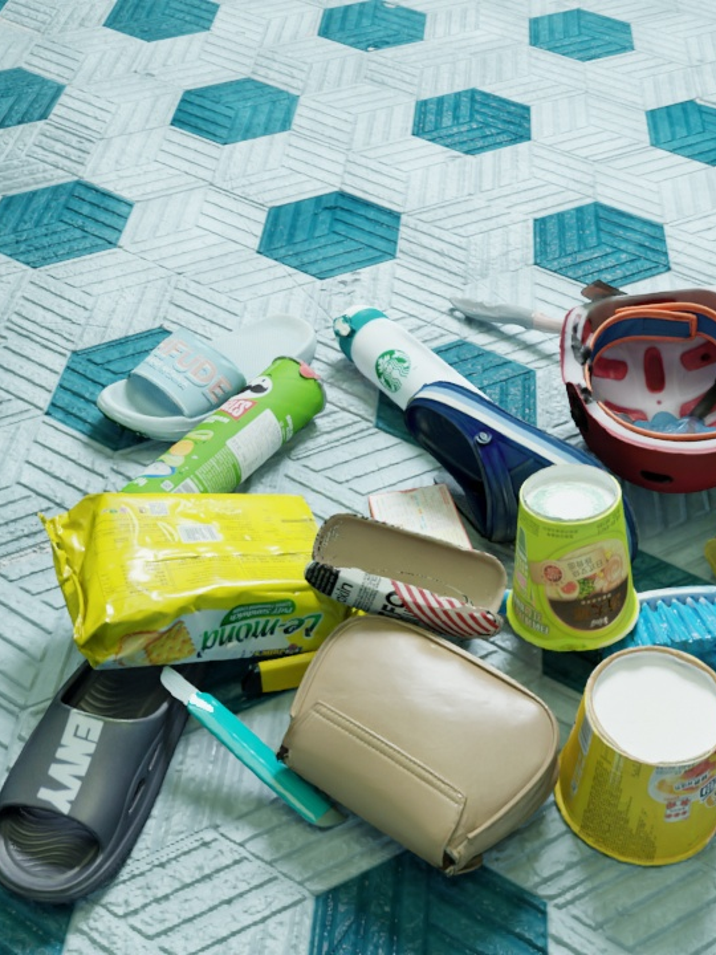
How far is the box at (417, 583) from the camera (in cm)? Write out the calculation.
Edges: (313, 549), (501, 604)
Actual size across the view ~ 15.7 cm
Apparent size = sqrt((501 - 313)**2 + (604 - 549)**2) = 196 px
Focal length ~ 1220 px
Distance from the camera = focal length * actual size / apparent size = 1220 * 15.7 / 196 = 97.7 cm
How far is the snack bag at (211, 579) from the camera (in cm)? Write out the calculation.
Edges: (53, 567), (314, 544)
Actual size across the view ~ 21.6 cm
Apparent size = sqrt((314 - 53)**2 + (567 - 544)**2) = 262 px
Distance from the camera = focal length * actual size / apparent size = 1220 * 21.6 / 262 = 100.6 cm
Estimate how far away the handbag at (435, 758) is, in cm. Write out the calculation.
Edges: (311, 660), (539, 809)
Actual size across the view ~ 20.5 cm
Apparent size = sqrt((539 - 311)**2 + (809 - 660)**2) = 272 px
Distance from the camera = focal length * actual size / apparent size = 1220 * 20.5 / 272 = 91.9 cm
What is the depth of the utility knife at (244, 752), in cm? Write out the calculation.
Edges: (162, 670), (335, 826)
Actual size across the view ~ 17.6 cm
Apparent size = sqrt((335 - 162)**2 + (826 - 670)**2) = 233 px
Distance from the camera = focal length * actual size / apparent size = 1220 * 17.6 / 233 = 92.2 cm
